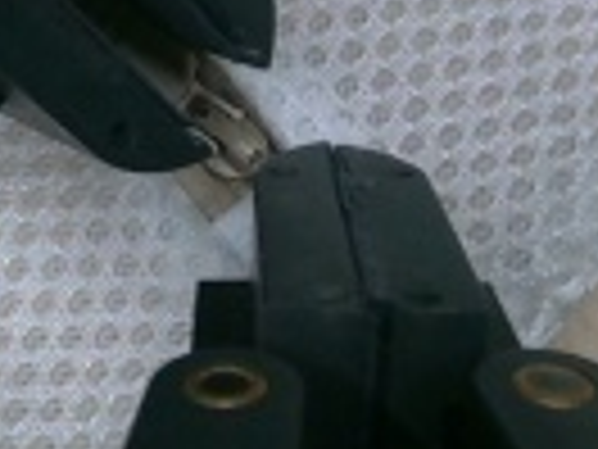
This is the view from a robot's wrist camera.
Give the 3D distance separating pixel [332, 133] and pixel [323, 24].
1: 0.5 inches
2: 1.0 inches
1
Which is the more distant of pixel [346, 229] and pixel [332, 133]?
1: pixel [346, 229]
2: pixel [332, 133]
2
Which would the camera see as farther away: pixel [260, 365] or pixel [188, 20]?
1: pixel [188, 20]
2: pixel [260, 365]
1
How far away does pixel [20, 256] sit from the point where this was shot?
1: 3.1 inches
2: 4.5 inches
2
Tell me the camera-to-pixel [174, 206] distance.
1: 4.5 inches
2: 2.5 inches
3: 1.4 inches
1
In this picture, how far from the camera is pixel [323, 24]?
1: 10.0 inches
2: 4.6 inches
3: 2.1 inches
2
